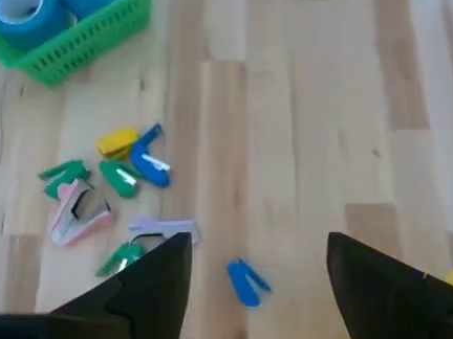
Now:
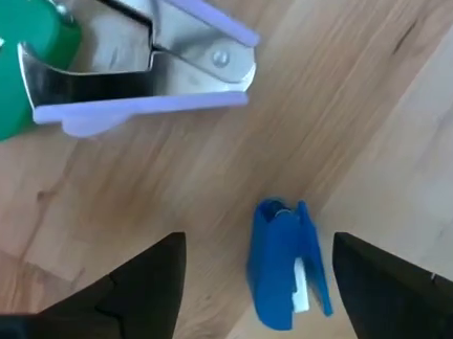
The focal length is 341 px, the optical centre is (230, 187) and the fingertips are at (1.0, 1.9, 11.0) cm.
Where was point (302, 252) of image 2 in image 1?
[246, 272]
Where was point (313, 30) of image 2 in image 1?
[207, 209]
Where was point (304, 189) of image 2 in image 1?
[238, 254]
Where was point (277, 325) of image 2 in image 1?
[254, 303]
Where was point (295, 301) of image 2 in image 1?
[255, 291]
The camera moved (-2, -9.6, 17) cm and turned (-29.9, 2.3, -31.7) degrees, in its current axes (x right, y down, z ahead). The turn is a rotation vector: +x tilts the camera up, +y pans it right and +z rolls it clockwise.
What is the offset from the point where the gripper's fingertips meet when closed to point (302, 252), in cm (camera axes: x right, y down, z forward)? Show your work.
In image 1: (246, 272)
Lens distortion: small
Corrected for the turn = (246, 272) rotated by (29.9, -2.3, 31.7) degrees = (235, 91)
Parallax in y = 91 - 252 = -161 px
Pixels from centre = 91 - 187 = -96 px
Depth = (focal length * move down - pixels from centre * move ahead) / parallax = (341 * (-9.6) - (-96) * 17) / (-161) = (-3273.6 - (-1632)) / (-161) = -1641.6 / (-161) = 10.2 cm
Right of the camera = (x - centre x) * depth / focal length = (302 - 230) * 10.2 / 341 = 2.2 cm
Down from the camera = (y - centre y) * depth / focal length = (252 - 187) * 10.2 / 341 = 1.9 cm
From the fingertips = (right, down, depth) - fingertips = (2.2, 1.9, 10.2) - (1.0, 1.9, 11.0) = (1.2, 0.0, -0.8) cm
Between the fingers? yes
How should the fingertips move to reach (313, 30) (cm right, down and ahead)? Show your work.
In image 1: (207, 209)
Lens distortion: small
Corrected for the turn = (207, 209) rotated by (29.9, -2.3, 31.7) degrees = (234, 7)
Parallax in x = 234 - 313 = -79 px
Pixels from centre = 234 - 230 = 4 px
Depth = (focal length * move right - pixels from centre * move ahead) / parallax = (341 * (-2) - 4 * 17) / (-79) = (-682 - 68) / (-79) = -750 / (-79) = 9.5 cm
Right of the camera = (x - centre x) * depth / focal length = (313 - 230) * 9.5 / 341 = 2.3 cm
Down from the camera = (y - centre y) * depth / focal length = (30 - 187) * 9.5 / 341 = -4.4 cm
From the fingertips = (right, down, depth) - fingertips = (2.3, -4.4, 9.5) - (1.0, 1.9, 11.0) = (1.3, -6.3, -1.5) cm
Between the fingers? no
